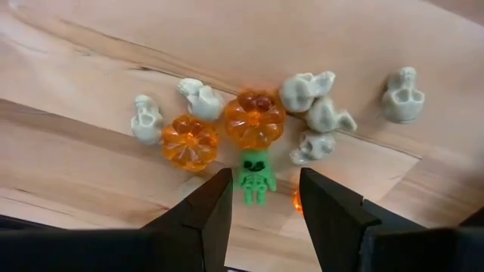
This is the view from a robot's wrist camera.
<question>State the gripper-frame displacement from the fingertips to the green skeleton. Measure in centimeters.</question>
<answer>0.6 cm left, 0.3 cm up and 0.2 cm back.</answer>
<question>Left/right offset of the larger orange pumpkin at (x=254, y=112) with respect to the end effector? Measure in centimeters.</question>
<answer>0.8 cm left to line up with the larger orange pumpkin at (x=254, y=112).</answer>
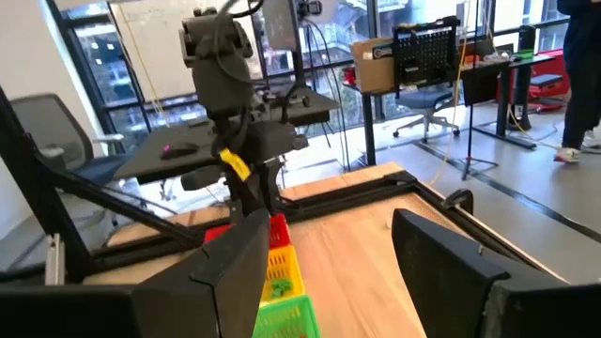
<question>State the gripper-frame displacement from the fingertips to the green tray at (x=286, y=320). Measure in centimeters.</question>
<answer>3.7 cm left, 27.5 cm down and 20.9 cm forward.</answer>
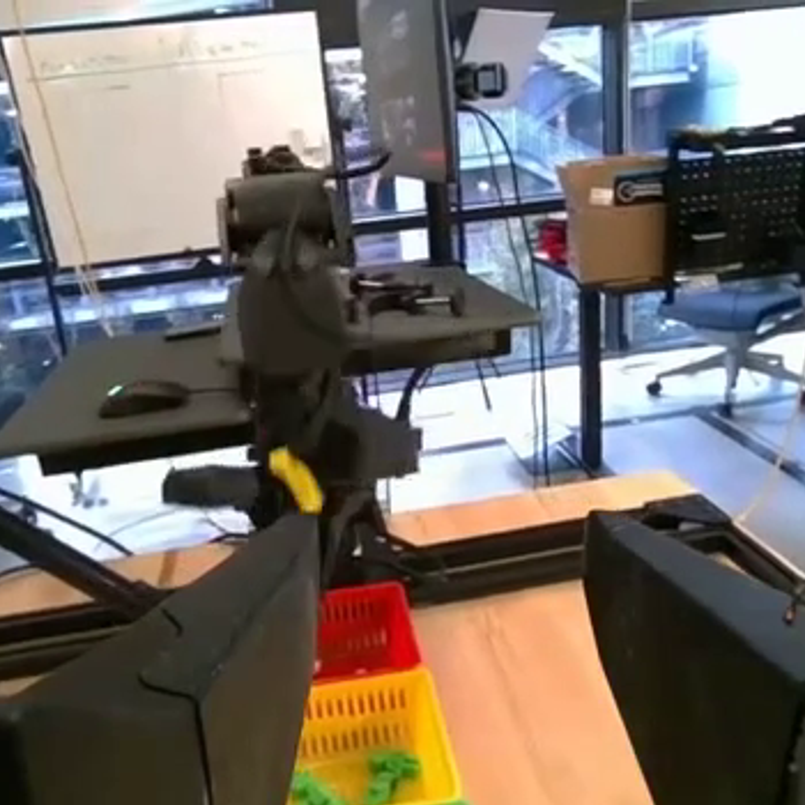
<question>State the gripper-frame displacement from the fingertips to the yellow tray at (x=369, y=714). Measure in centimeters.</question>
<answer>2.6 cm left, 31.0 cm down and 30.1 cm forward.</answer>
